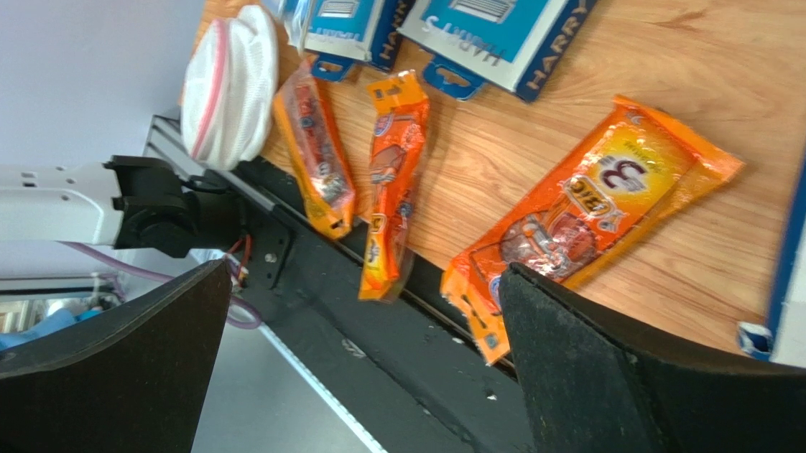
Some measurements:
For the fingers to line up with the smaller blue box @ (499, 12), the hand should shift 8.9 cm right.
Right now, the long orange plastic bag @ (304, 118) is 31.5 cm from the gripper tips.
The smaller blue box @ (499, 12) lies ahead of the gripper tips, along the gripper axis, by 21.6 cm.
